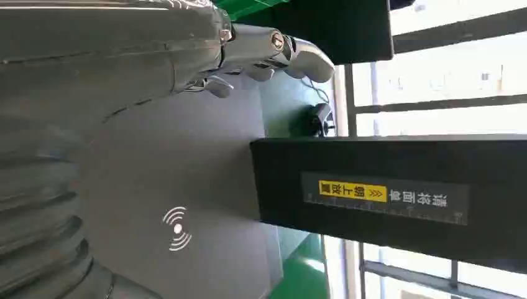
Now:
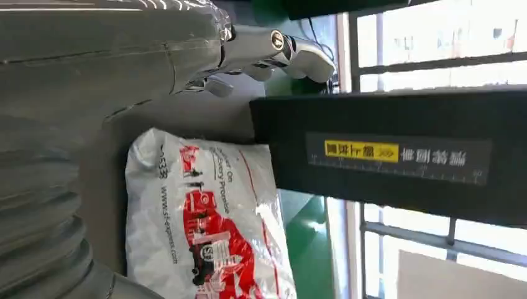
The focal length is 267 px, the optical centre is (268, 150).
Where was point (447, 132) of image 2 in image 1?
[429, 176]
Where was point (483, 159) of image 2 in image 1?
[463, 202]
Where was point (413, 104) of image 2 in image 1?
[398, 150]
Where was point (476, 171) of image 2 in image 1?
[457, 212]
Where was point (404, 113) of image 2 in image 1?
[390, 158]
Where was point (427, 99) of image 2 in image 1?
[410, 146]
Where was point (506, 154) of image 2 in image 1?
[482, 197]
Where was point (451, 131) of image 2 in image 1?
[432, 175]
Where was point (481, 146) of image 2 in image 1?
[459, 189]
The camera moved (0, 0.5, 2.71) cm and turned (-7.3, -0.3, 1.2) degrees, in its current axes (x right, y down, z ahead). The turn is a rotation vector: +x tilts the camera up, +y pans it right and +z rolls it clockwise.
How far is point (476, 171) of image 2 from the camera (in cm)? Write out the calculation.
In image 1: (457, 212)
Lens distortion: small
Corrected for the turn = (457, 212) rotated by (7.3, 0.3, -1.2) degrees = (456, 173)
Parallax in x = 456 - 476 = -20 px
Pixels from centre = 456 - 268 = 188 px
Depth = (focal length * move right - pixels from centre * move ahead) / parallax = (267 * 0 - 188 * 2.71) / (-20) = (0 - 509.48) / (-20) = -509.48 / (-20) = 25.5 cm
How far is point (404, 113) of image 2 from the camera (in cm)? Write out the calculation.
In image 1: (390, 158)
Lens distortion: small
Corrected for the turn = (390, 158) rotated by (7.3, 0.3, -1.2) degrees = (392, 121)
Parallax in x = 392 - 404 = -12 px
Pixels from centre = 392 - 268 = 124 px
Depth = (focal length * move right - pixels from centre * move ahead) / parallax = (267 * 0 - 124 * 2.71) / (-12) = (0 - 336.04) / (-12) = -336.04 / (-12) = 28.0 cm
